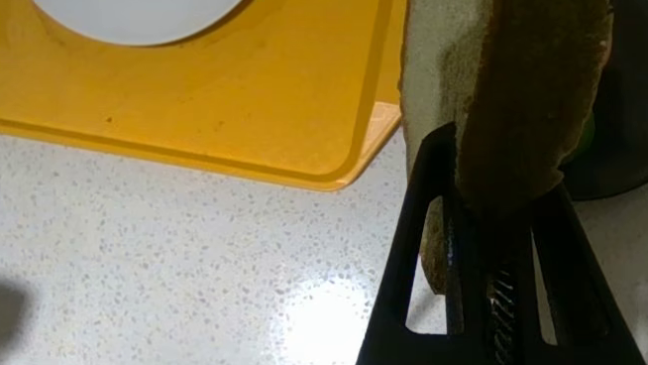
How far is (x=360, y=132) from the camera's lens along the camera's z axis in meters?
0.47

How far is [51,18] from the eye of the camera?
515mm

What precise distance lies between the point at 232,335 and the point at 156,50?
8.69 inches

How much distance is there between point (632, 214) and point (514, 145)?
41.2 centimetres

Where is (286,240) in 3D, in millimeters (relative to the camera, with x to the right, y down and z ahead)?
(-25, 43, 478)

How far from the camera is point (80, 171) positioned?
1.655 feet

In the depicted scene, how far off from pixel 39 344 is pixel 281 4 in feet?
1.01

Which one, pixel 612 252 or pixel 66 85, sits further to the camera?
pixel 66 85

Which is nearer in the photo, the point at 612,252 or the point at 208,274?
the point at 612,252

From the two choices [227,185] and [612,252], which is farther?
[227,185]

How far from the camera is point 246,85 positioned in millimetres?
492

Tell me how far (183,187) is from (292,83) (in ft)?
0.37

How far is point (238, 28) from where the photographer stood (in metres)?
0.50

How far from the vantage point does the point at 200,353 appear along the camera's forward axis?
0.48 metres

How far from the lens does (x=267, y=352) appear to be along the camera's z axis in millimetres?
472

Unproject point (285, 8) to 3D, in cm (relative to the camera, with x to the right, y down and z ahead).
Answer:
(-2.7, -13.2, 49.3)

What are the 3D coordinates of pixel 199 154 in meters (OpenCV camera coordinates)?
(-0.090, -0.021, 0.491)

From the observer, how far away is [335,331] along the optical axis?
46.7 cm

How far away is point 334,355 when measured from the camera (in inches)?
18.30

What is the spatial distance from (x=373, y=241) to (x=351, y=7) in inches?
7.02

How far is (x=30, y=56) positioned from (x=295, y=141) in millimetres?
212
